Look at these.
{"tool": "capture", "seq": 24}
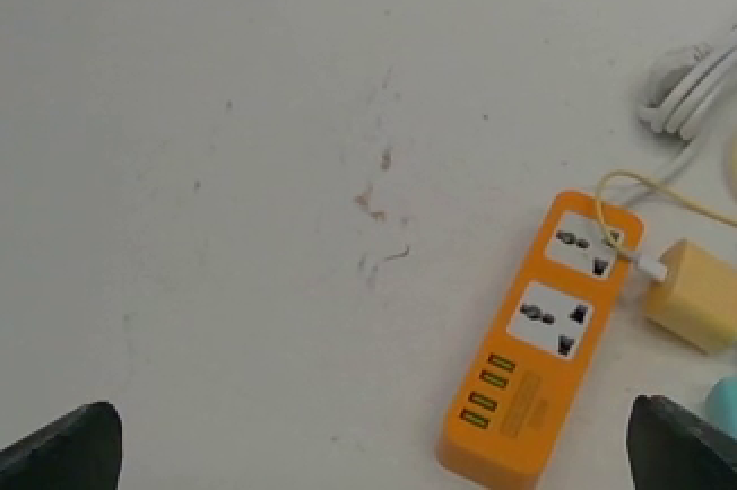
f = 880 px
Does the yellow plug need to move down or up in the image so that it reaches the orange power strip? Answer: down
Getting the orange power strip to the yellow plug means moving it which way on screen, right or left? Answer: right
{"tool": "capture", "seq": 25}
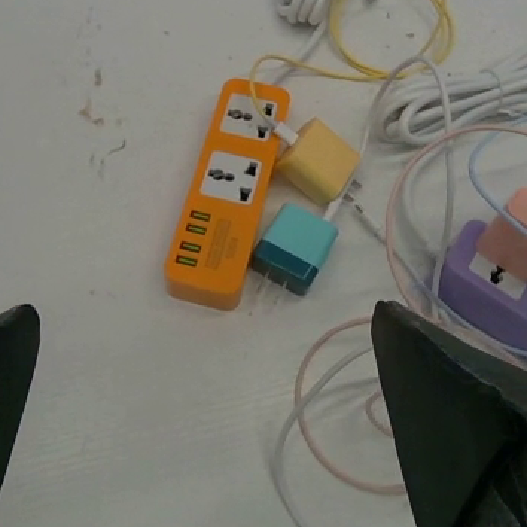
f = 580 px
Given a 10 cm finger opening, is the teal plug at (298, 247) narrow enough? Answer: Yep.
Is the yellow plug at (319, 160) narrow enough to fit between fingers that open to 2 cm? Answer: Nope.
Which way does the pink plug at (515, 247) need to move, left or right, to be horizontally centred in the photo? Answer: left
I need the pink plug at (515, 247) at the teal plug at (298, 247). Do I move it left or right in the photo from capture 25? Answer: left
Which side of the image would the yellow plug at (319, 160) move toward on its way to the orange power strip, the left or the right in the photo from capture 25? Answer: left
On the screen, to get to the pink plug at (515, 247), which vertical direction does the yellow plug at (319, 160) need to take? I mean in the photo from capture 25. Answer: down
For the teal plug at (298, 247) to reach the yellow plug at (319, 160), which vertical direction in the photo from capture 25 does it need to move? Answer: up
